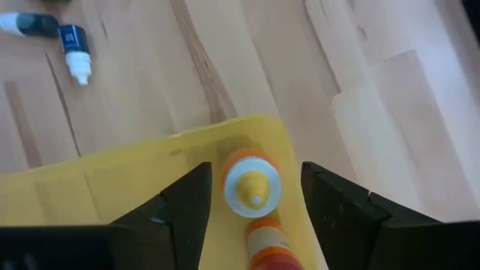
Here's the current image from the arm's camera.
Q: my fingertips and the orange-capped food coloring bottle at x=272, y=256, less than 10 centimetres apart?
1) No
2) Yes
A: 2) Yes
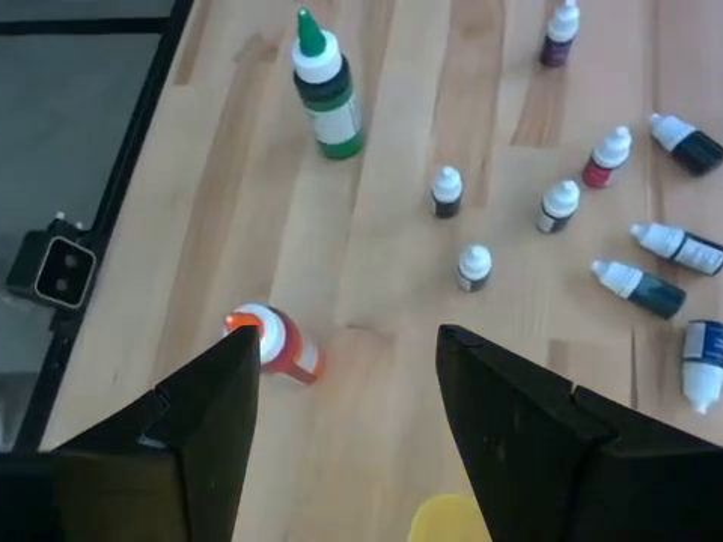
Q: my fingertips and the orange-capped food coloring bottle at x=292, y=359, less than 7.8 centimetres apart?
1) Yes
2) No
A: 2) No
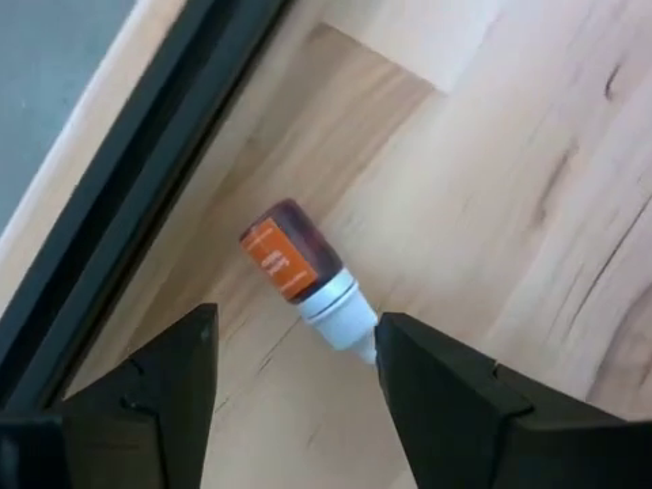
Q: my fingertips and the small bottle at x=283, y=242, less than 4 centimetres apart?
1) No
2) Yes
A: 2) Yes
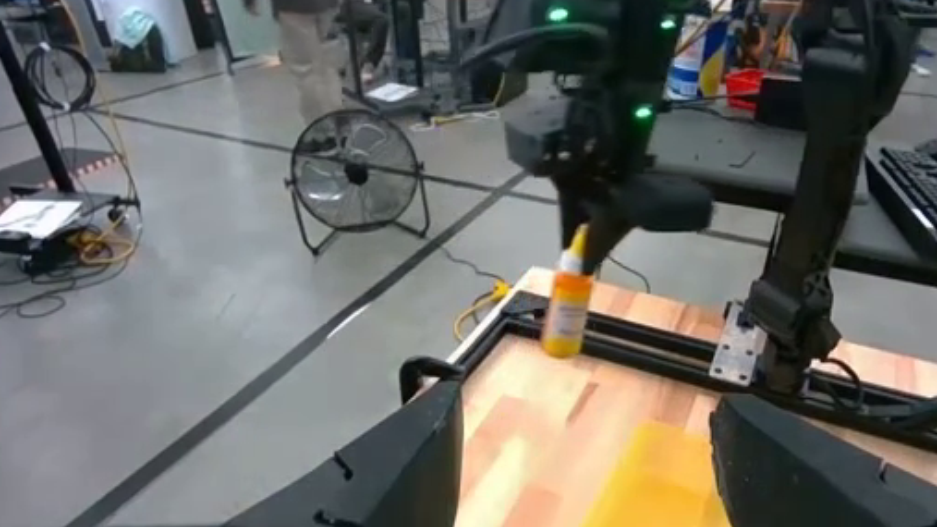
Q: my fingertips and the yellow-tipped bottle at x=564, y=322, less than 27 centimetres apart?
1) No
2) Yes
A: 1) No
